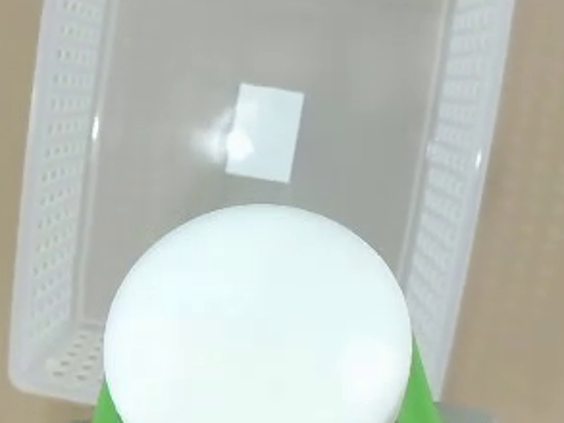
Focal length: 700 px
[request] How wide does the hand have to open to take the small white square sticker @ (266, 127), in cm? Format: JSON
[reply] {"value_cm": 3.8}
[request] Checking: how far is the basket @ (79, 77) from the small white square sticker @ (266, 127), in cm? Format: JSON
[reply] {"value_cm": 10.4}
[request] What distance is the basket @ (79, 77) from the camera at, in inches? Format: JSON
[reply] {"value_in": 13.8}
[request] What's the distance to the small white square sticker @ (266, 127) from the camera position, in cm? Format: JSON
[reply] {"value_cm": 38.2}
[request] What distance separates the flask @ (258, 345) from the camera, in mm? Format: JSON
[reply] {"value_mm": 111}
